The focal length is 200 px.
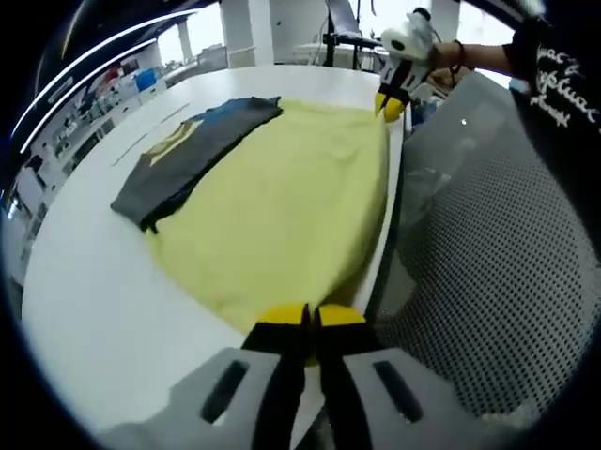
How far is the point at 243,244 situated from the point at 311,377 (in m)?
0.120

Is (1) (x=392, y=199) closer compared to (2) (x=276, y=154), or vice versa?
(1) (x=392, y=199)

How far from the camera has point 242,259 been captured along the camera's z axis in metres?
0.155

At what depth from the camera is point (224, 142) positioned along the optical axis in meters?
0.258

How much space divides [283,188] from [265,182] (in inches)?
0.92

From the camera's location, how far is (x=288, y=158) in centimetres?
23.1

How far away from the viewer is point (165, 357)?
102 mm

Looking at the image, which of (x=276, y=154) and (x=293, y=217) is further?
(x=276, y=154)

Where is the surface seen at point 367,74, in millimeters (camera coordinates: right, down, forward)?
(205, -511, 534)

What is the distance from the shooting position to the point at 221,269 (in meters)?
0.148

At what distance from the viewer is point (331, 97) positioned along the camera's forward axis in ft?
1.198

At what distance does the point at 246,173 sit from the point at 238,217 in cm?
6.2

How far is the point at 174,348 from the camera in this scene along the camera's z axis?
0.108 metres

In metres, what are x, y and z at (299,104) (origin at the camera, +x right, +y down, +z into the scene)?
(-0.018, -0.212, 0.319)

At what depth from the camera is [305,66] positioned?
612 millimetres

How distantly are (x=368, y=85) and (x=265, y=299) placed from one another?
22.01 inches

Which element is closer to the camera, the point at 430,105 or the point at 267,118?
the point at 267,118
